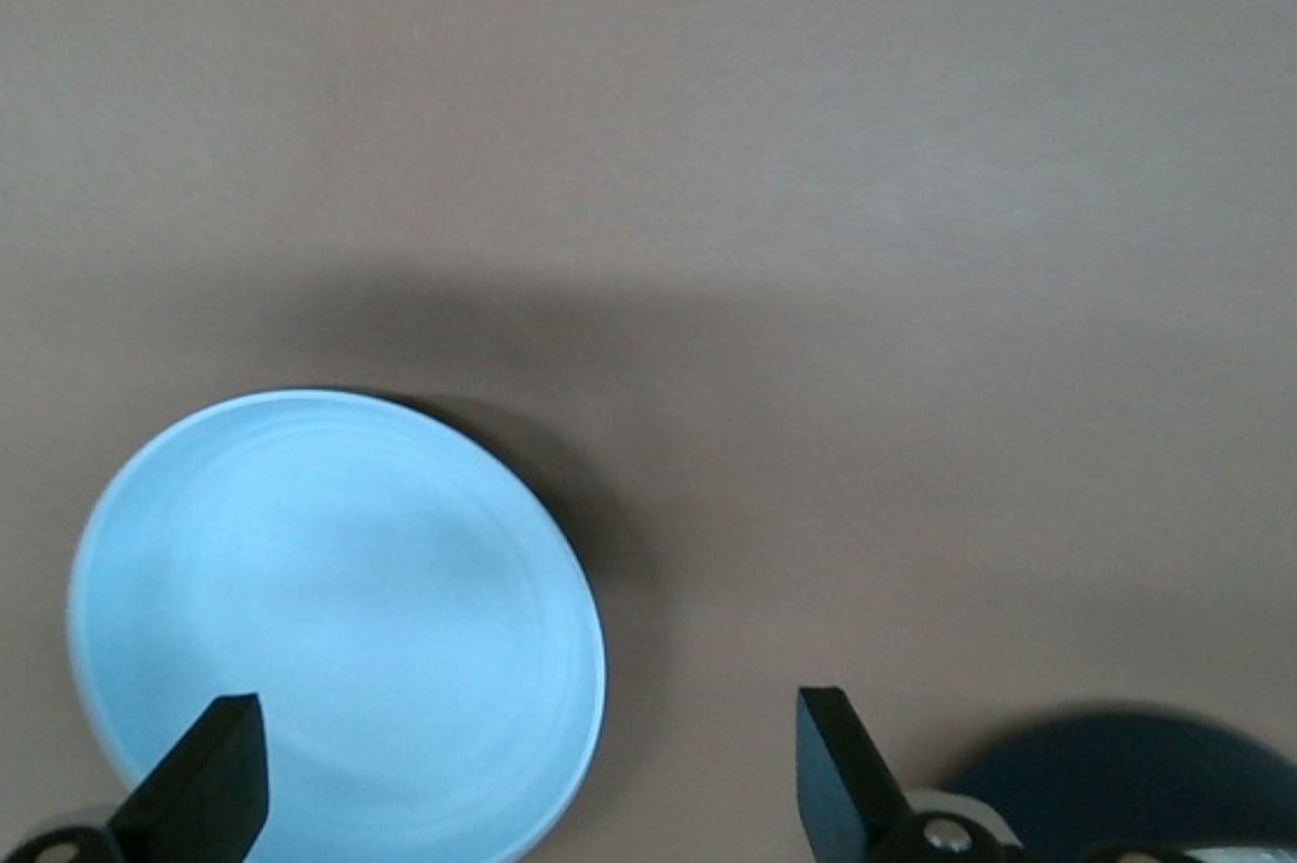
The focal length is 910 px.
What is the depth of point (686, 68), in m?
0.300
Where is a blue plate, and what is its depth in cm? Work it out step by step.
Location: (323, 551)
Endpoints: (120, 471), (561, 812)
Size in pixels = √((561 − 120)² + (812 − 471)²) = 557 px
Physical size ≈ 20.1 cm
Depth = focal length × physical size ÷ size in pixels = 910 × 20.1 ÷ 557 = 32.8 cm
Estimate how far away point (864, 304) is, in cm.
30.2
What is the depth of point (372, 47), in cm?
31.5
